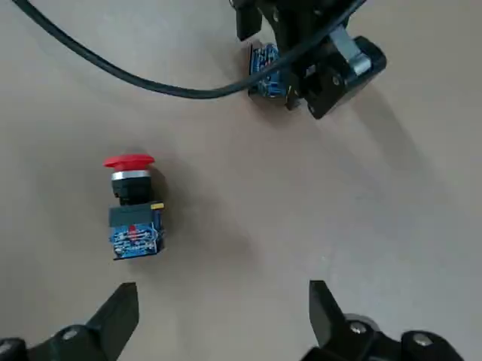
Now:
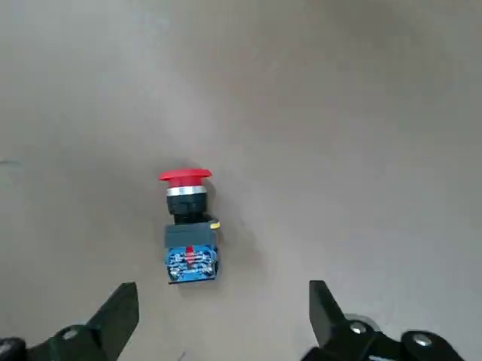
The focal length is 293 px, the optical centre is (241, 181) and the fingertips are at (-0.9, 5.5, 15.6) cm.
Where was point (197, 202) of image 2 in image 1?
[141, 186]
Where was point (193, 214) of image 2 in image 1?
[137, 196]
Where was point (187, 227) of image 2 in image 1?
[130, 207]
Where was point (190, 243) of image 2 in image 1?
[133, 222]
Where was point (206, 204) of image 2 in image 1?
[151, 186]
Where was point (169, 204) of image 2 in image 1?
[114, 187]
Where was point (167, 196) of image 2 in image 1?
[112, 180]
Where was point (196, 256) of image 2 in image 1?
[139, 234]
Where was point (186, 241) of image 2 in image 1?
[129, 220]
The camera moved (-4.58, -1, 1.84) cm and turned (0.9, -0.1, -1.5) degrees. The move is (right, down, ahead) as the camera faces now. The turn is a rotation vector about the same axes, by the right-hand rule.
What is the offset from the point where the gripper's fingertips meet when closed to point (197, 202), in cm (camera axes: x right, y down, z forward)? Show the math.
Match in image 1: (141, 186)
Lens distortion: small
Without the rotation = (141, 186) rotated by (-0.9, 0.1, 1.5) degrees = (141, 188)
Disparity in x = 141 − 197 = -56 px
Pixels from centre = 141 − 241 = -100 px
Depth = (focal length × move right − pixels from centre × move ahead) / disparity = (293 × (-4.58) − (-100) × 1.84) / (-56) = (-1341.94 − (-184)) / (-56) = -1157.94 / (-56) = 20.7 cm
Right of the camera = (x − centre x) × depth / focal length = (197 − 241) × 20.7 / 293 = -3.1 cm
Down from the camera = (y − centre y) × depth / focal length = (202 − 181) × 20.7 / 293 = 1.5 cm
From the fingertips = (right, down, depth) − fingertips = (-3.1, 1.5, 20.7) − (-0.9, 5.5, 15.6) = (-2.2, -4.0, 5.1) cm
Is that point where the fingertips would close? no
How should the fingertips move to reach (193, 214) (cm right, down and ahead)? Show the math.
Match in image 1: (137, 196)
Lens distortion: small
Without the rotation = (137, 196) rotated by (-0.9, 0.1, 1.5) degrees = (137, 198)
Disparity in x = 137 − 193 = -56 px
Pixels from centre = 137 − 241 = -104 px
Depth = (focal length × move right − pixels from centre × move ahead) / disparity = (293 × (-4.58) − (-104) × 1.84) / (-56) = (-1341.94 − (-191.36)) / (-56) = -1150.58 / (-56) = 20.5 cm
Right of the camera = (x − centre x) × depth / focal length = (193 − 241) × 20.5 / 293 = -3.4 cm
Down from the camera = (y − centre y) × depth / focal length = (214 − 181) × 20.5 / 293 = 2.3 cm
From the fingertips = (right, down, depth) − fingertips = (-3.4, 2.3, 20.5) − (-0.9, 5.5, 15.6) = (-2.5, -3.2, 4.9) cm
Is that point where the fingertips would close? no
